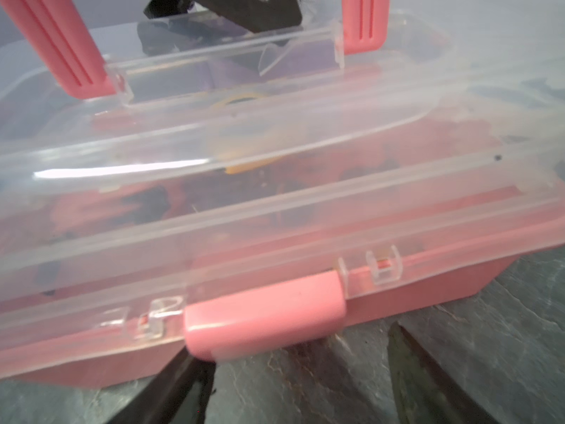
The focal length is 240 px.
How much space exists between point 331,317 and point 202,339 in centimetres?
3.7

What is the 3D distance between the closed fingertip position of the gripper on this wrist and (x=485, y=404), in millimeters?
96

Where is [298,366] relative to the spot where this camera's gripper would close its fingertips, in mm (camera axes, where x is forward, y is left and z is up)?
(36, -2, -30)

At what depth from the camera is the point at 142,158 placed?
0.079 metres

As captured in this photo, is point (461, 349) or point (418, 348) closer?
point (418, 348)

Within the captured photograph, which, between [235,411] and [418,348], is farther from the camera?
[235,411]

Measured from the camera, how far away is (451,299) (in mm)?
130

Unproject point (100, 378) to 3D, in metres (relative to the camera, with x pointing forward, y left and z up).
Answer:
(0.126, 0.089, -0.077)

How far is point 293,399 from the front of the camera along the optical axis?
0.124m

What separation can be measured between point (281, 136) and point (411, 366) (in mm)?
80

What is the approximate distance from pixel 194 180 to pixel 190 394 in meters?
0.064

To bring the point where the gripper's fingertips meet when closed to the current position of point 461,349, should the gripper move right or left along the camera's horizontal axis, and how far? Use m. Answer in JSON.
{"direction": "right", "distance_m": 0.088}

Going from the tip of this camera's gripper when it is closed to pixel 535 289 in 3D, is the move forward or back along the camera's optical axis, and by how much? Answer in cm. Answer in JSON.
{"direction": "forward", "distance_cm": 3.5}

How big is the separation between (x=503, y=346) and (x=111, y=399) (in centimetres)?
21.4

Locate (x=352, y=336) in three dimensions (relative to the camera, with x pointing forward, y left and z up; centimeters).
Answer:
(13.5, -4.1, -6.7)

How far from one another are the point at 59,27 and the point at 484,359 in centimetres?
21.2

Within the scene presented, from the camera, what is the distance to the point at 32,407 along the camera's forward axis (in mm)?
146

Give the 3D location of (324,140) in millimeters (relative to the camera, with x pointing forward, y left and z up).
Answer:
(78, -14, 22)

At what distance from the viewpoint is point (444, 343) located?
12.5cm

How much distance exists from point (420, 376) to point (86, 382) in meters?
0.153

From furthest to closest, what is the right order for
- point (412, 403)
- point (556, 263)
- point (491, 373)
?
1. point (556, 263)
2. point (491, 373)
3. point (412, 403)

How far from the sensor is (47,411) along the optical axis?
14.3 centimetres

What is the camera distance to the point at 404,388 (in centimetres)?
8.1

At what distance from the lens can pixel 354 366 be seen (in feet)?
0.416

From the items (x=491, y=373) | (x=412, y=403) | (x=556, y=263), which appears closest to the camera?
(x=412, y=403)

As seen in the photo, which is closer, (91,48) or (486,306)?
(91,48)

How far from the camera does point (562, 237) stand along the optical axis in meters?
0.075
